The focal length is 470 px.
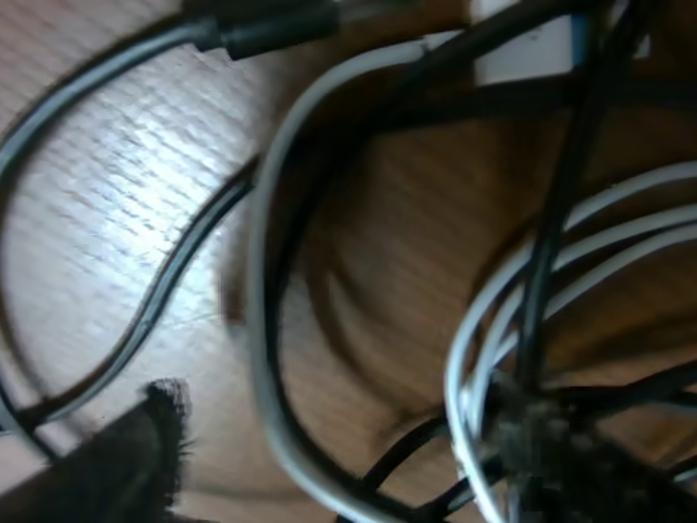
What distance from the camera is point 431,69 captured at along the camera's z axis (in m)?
0.081

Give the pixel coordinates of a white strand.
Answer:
(260, 276)

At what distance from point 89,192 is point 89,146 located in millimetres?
10

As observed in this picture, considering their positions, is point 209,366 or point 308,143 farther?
point 209,366

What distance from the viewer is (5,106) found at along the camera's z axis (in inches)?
3.40

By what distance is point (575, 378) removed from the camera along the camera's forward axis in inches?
4.64

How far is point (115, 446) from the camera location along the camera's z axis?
69mm

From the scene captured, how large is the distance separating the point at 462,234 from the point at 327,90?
1.58 inches

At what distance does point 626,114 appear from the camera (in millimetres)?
87

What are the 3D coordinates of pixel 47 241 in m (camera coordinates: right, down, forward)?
(-0.066, -0.004, 0.101)

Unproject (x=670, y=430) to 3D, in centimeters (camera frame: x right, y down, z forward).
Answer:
(8.4, 4.4, 12.5)

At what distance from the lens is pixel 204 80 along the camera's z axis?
0.084 metres

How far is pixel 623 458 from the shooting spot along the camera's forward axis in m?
0.065

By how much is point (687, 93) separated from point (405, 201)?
52 millimetres

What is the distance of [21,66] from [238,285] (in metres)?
0.058

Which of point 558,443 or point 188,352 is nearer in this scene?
point 558,443

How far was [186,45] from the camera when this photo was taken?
8.1cm
